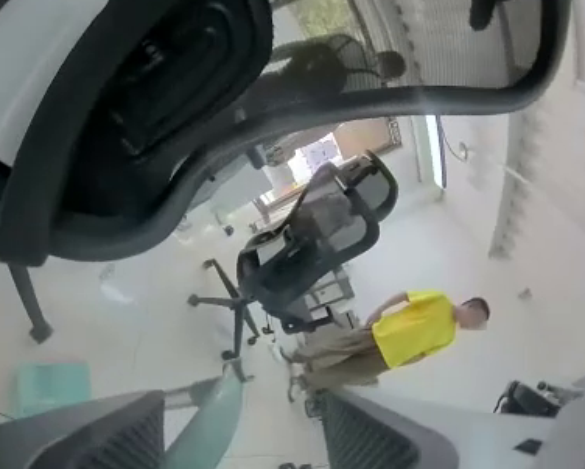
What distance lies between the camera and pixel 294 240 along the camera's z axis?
142.2 centimetres

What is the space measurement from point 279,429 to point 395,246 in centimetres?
441.3

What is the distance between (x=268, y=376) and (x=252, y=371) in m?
0.350

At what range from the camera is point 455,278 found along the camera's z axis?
4.159 metres

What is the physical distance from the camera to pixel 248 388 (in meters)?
1.753

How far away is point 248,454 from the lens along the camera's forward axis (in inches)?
50.51

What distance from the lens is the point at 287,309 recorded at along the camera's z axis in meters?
1.546

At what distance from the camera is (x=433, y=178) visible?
5.604 meters

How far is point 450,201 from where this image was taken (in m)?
5.087

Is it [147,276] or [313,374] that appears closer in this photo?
[147,276]

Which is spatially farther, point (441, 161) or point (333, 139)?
point (333, 139)

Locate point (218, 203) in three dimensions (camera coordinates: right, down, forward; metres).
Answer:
(-0.983, -0.439, 3.076)

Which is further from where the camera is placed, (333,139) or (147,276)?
(333,139)

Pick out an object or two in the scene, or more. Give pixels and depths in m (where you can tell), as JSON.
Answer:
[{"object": "pan", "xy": [52, 387], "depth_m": 0.496}, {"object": "handle", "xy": [198, 441]}]

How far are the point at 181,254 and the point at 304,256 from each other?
44.09 inches

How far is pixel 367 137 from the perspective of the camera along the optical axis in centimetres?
533.1

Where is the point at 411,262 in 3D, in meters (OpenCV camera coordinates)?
(2.507, 0.530, 4.761)

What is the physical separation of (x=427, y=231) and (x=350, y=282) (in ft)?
6.960
